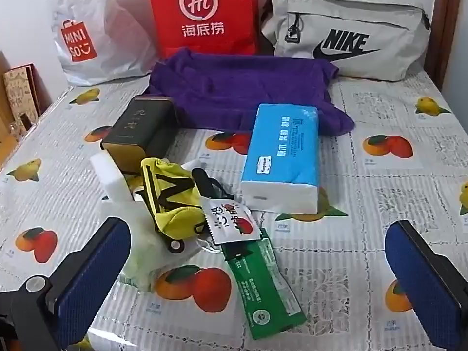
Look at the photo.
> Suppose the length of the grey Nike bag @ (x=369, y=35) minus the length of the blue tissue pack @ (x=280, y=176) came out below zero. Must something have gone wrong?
Yes.
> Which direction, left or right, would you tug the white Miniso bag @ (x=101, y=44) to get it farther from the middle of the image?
Left.
